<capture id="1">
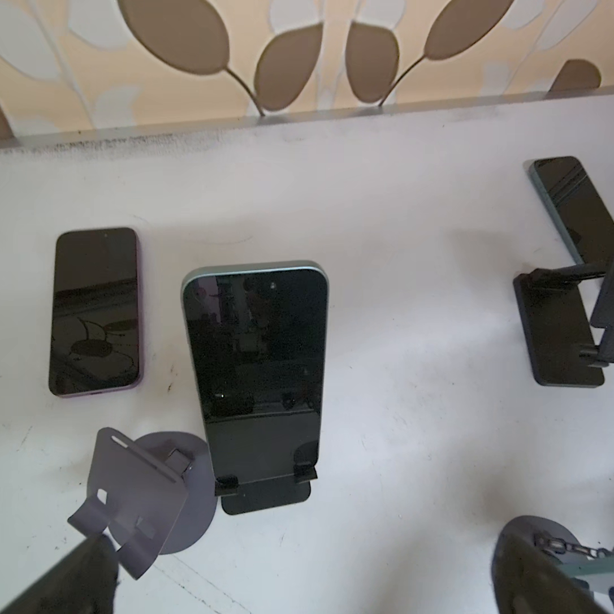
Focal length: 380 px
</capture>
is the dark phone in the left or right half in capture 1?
Left
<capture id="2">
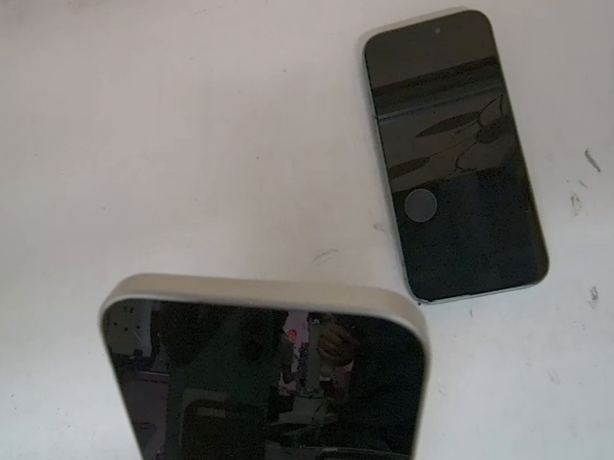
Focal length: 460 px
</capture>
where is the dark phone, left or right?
Right
